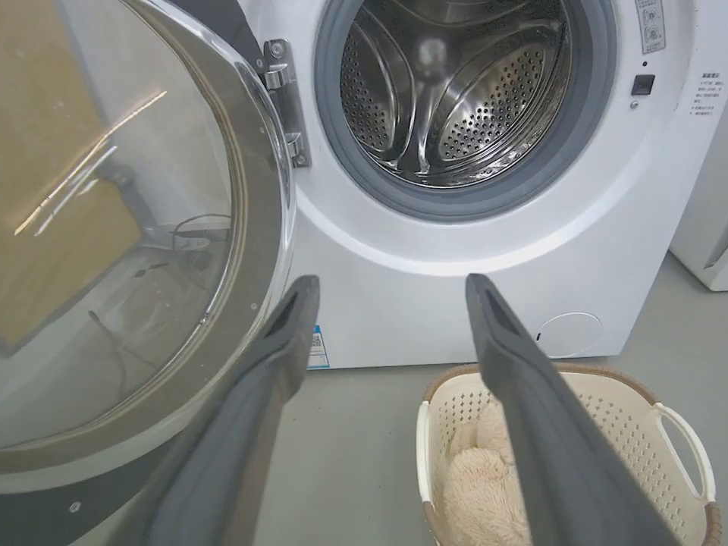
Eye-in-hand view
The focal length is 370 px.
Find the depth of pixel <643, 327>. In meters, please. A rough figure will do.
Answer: 0.70 m.
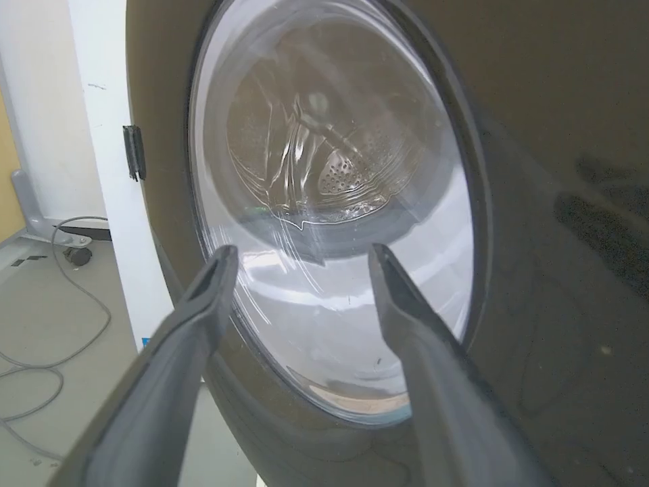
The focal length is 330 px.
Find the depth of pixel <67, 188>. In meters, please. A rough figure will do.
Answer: 0.94 m.
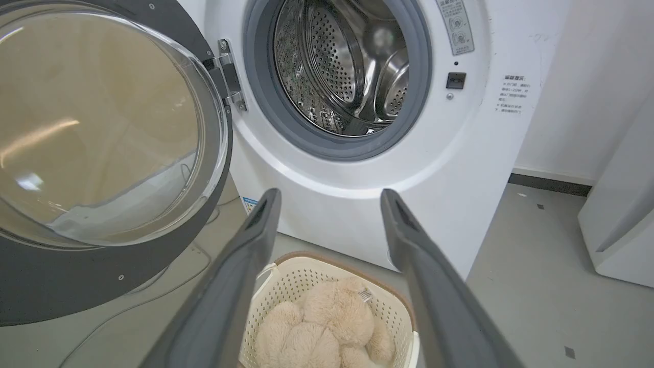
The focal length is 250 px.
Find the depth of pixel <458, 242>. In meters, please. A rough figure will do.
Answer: 0.48 m.
